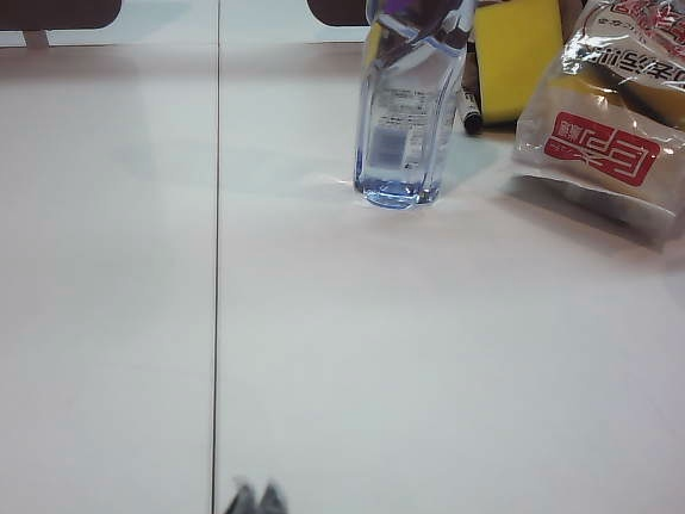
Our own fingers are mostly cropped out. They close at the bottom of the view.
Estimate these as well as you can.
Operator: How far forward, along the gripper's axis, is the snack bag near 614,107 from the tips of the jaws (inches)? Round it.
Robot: 10
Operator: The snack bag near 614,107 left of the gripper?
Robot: nope
